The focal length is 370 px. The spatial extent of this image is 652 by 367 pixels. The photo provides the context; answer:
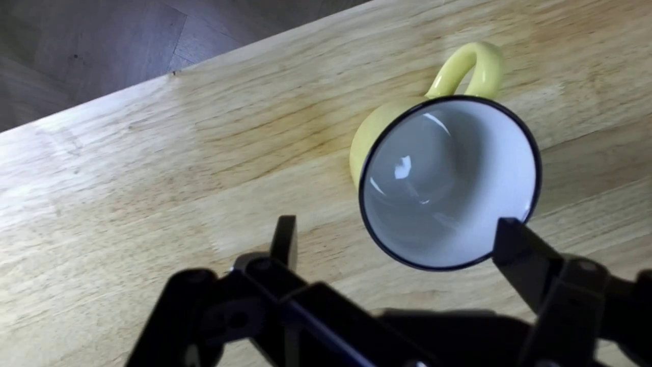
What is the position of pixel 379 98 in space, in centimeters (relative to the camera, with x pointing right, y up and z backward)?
(3.6, 6.2, -26.4)

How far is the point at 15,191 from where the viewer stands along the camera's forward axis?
264 mm

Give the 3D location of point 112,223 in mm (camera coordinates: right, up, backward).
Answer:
(-159, -27, -275)

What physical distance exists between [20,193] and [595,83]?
1.378ft

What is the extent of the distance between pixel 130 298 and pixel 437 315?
0.275 m

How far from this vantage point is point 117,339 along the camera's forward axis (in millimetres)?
304

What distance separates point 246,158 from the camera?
0.269 meters

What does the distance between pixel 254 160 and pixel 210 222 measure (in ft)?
0.193

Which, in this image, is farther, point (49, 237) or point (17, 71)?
point (17, 71)

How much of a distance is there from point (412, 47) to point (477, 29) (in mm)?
46

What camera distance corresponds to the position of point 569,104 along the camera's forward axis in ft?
0.904

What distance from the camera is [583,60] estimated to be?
0.877ft

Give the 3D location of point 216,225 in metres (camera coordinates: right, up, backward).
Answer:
(-0.084, -0.030, -0.282)

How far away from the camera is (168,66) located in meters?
0.943

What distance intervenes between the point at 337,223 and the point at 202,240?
0.340ft

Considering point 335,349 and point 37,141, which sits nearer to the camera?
point 335,349

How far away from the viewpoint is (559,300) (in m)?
0.092

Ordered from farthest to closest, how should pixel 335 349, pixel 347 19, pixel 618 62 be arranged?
1. pixel 618 62
2. pixel 347 19
3. pixel 335 349

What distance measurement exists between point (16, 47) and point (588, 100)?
3.877ft

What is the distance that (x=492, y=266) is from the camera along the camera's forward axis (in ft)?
1.018

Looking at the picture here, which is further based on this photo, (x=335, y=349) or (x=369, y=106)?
(x=369, y=106)

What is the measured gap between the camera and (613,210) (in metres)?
0.302

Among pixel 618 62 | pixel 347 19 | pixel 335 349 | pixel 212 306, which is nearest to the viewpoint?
pixel 335 349
